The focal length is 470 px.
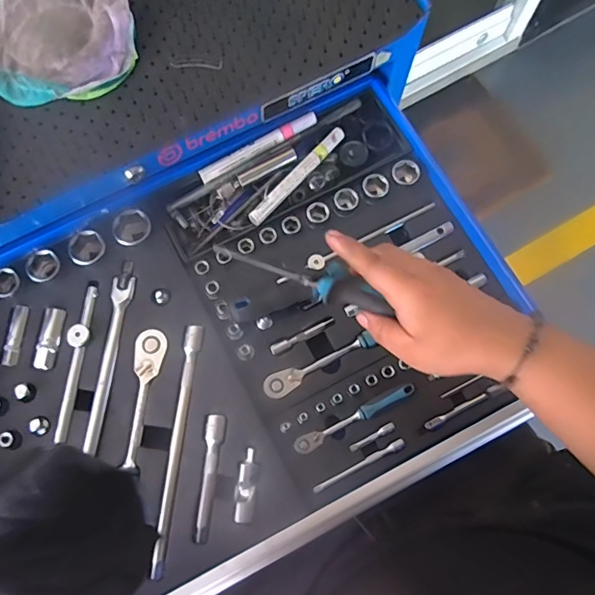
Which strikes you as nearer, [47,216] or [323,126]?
[47,216]

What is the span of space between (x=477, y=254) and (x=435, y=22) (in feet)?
5.817

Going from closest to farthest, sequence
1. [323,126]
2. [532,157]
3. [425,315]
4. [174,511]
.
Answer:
[425,315], [174,511], [323,126], [532,157]

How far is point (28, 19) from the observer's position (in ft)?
1.625

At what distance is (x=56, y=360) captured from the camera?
474 mm

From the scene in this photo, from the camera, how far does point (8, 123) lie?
474 millimetres

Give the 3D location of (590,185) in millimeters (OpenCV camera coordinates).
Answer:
(1128, -406, 2019)

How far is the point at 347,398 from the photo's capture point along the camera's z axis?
1.532 ft

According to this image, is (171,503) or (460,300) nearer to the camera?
(460,300)

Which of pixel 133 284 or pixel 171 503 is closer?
pixel 171 503

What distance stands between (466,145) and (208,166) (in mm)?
1337

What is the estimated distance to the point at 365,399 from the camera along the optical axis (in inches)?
18.38

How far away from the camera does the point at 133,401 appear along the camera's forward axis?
46.4 centimetres

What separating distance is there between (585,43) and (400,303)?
1.859 meters

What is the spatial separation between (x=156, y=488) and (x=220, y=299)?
0.202 m

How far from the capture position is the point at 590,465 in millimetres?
377

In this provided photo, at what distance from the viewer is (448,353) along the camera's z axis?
368 mm

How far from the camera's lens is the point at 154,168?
0.499m

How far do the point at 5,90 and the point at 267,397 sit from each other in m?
0.391

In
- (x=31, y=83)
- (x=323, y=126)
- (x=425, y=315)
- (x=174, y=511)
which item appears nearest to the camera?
(x=425, y=315)

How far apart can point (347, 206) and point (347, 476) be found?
0.292 m

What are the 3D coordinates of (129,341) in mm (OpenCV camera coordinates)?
(-177, 49, 484)

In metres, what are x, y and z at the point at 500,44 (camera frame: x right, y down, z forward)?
(0.625, -0.766, 1.681)
